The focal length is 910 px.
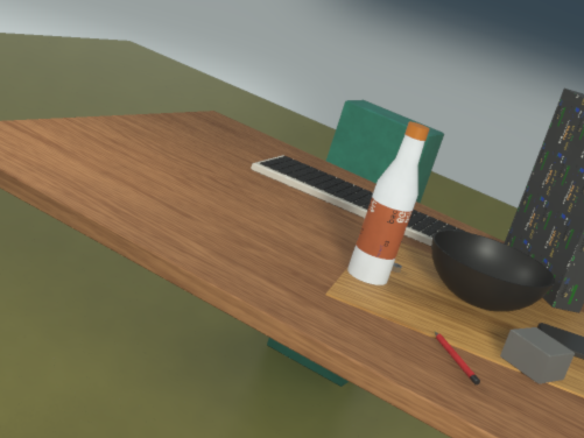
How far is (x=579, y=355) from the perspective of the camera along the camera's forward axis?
124.1 centimetres

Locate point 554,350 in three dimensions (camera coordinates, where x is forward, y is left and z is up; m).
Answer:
(1.130, -0.331, -0.166)

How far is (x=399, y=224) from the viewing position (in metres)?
1.253

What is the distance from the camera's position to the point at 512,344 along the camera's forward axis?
45.37 inches

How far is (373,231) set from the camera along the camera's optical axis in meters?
1.259

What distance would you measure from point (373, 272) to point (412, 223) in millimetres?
320

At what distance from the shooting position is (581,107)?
4.743 feet

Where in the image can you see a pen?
(457, 359)

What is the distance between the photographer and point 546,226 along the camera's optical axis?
4.841ft

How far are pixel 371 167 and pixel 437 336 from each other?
161.3 cm

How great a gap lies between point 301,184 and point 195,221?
0.340 m

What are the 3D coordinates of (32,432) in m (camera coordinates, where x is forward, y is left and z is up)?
(2.243, 0.622, -0.513)

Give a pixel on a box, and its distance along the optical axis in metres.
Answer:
(578, 192), 1.402 metres

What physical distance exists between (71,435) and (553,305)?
4.407 ft

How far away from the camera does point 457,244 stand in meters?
1.411

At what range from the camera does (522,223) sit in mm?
1551
